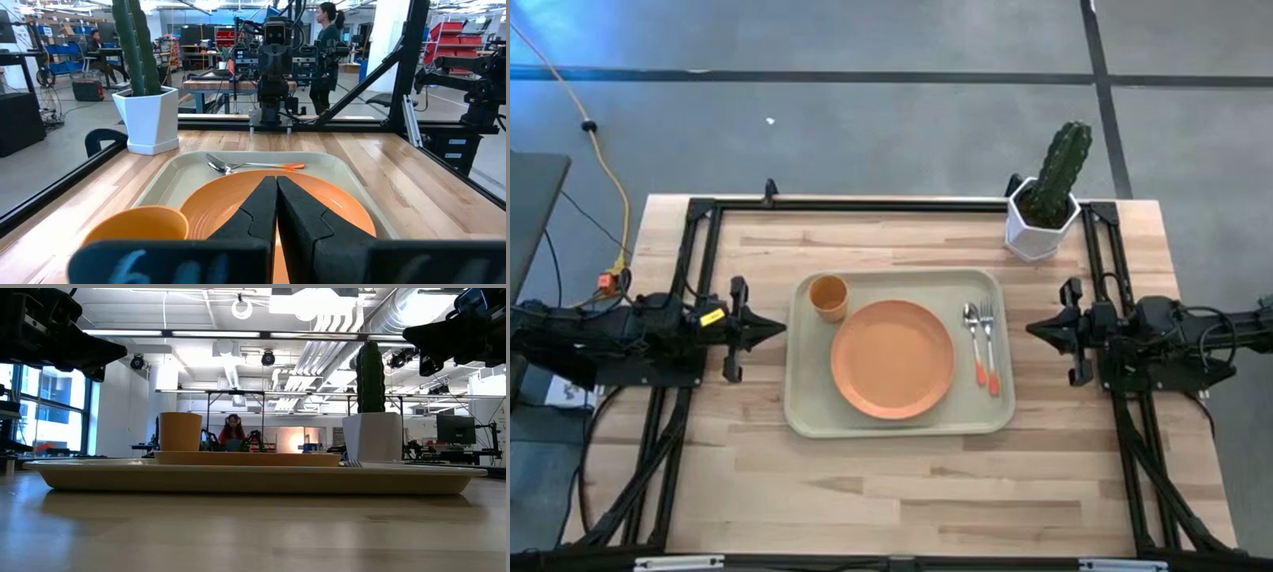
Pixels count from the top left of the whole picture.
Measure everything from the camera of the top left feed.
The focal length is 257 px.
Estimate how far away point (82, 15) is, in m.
4.638
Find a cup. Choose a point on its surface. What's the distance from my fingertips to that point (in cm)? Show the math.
Where the fingertips would meet: at (278, 188), depth ≈ 11.0 cm
Cup: at (139, 225), depth ≈ 22.8 cm
Ahead = object depth - fingertip depth = 22.8 - 11.0 = 11.8 cm
Right of the fingertips ≈ -11.3 cm
Down from the fingertips ≈ 5.3 cm
Total distance = √(ahead² + right² + down²) = √(11.8² + (-11.3)² + 5.3²) = 17.2 cm
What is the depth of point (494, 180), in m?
2.122
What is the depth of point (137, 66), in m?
0.543
